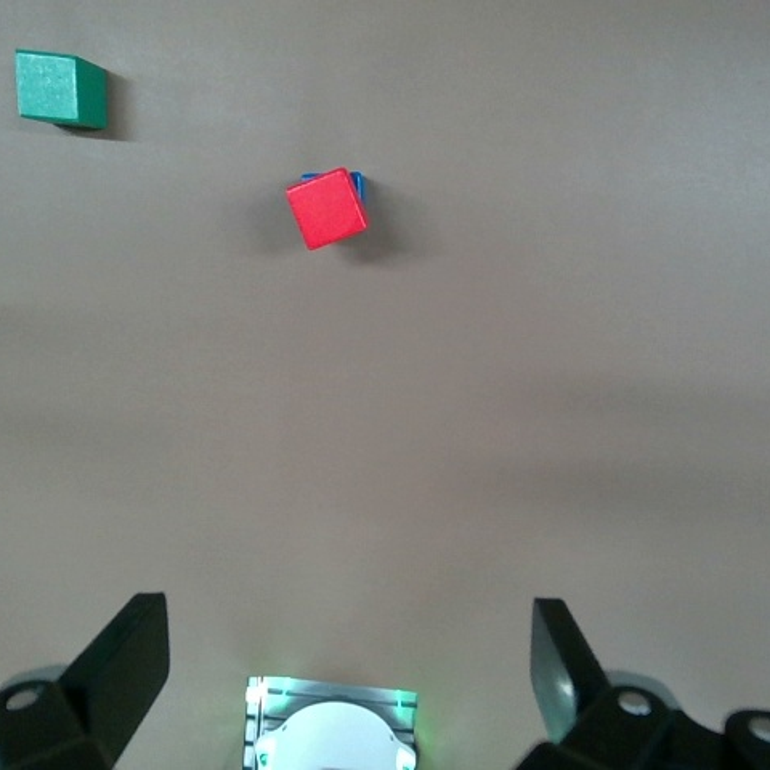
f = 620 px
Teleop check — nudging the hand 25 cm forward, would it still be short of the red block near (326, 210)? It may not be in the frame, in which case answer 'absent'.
Yes.

